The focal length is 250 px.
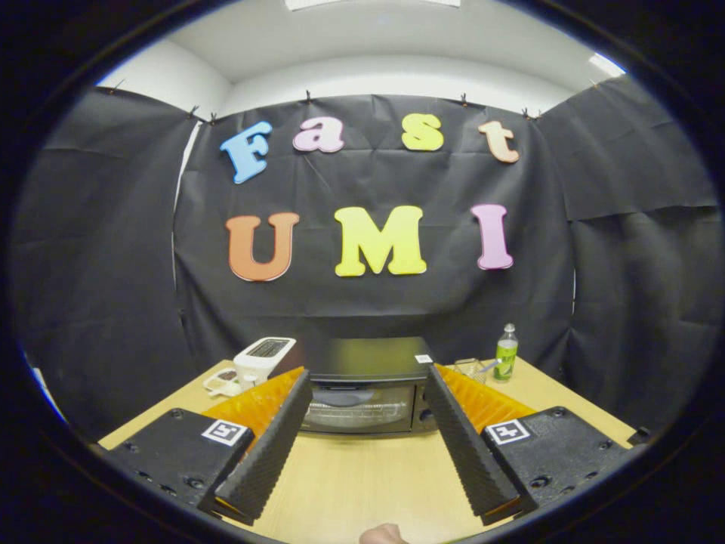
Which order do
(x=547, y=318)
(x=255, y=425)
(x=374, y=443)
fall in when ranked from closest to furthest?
(x=255, y=425)
(x=374, y=443)
(x=547, y=318)

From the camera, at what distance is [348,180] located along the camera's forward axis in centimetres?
105.6

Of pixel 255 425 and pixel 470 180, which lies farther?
pixel 470 180

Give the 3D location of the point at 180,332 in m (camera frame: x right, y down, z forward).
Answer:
(-0.859, 0.312, 0.894)

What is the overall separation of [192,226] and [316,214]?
2.044ft

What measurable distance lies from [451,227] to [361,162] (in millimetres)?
538

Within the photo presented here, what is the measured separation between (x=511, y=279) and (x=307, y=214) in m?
0.97

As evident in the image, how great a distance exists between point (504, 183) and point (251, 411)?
1.33 meters

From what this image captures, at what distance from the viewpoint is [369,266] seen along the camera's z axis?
1024mm

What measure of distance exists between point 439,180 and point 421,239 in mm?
352

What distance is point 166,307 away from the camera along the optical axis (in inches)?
33.27

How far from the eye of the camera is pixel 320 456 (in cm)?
32.3

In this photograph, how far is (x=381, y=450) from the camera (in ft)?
1.13

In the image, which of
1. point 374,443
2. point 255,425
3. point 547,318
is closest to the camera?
point 255,425

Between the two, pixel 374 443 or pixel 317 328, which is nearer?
pixel 374 443

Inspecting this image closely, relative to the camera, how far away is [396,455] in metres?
0.33

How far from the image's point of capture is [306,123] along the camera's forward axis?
1.08 meters

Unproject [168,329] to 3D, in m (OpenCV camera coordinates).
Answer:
(-0.877, 0.279, 0.831)

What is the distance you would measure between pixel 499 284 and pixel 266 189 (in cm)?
118.1

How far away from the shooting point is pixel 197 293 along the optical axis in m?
0.96

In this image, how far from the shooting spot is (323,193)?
1055mm

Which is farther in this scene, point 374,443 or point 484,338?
point 484,338

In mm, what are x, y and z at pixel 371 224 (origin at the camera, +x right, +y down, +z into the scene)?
(40, -237, 1047)
